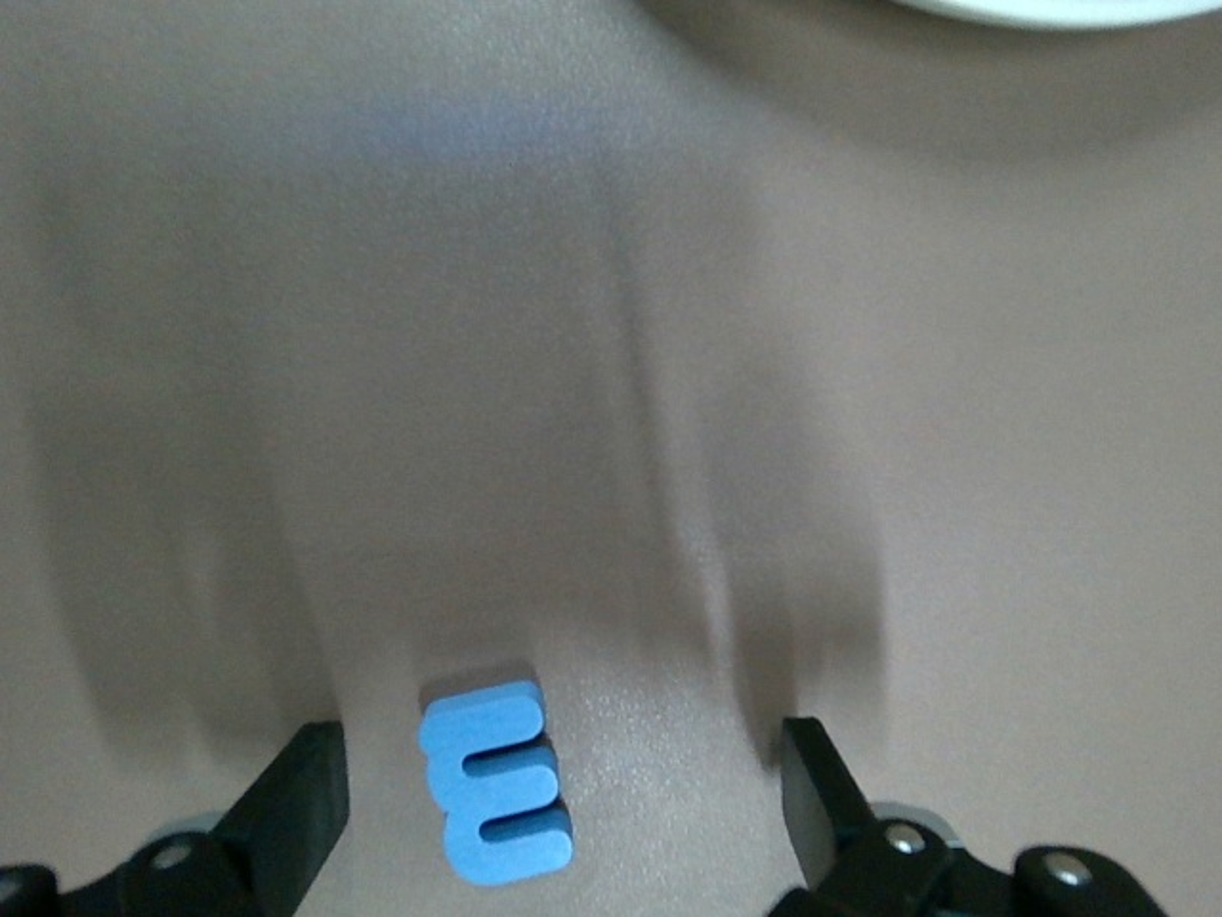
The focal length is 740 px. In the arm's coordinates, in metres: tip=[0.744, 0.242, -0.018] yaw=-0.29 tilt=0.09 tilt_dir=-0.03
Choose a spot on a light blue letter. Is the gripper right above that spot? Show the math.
Light blue letter: pixel (497, 784)
Where the gripper would land: (566, 730)
Gap right in the image: about -0.014 m
Gap up in the image: about 0.001 m
Image right, in the arm's axes = (cos(yaw), sin(yaw)) = (cos(-0.29), sin(-0.29)) = (0.958, -0.286)
Image up, in the arm's axes = (-sin(yaw), cos(yaw)) = (0.286, 0.958)
Move = gap right * image right + gap up * image up = -0.014 * (0.958, -0.286) + 0.001 * (0.286, 0.958) = (-0.013, 0.005) m
Goal = tip + move = (0.744, 0.242) + (-0.013, 0.005) = (0.731, 0.247) m
Length of the move = sqrt((-0.013)^2 + 0.005^2) = 0.014 m
Lined up (within 0.02 m)? 0.014 < 0.02, so yes
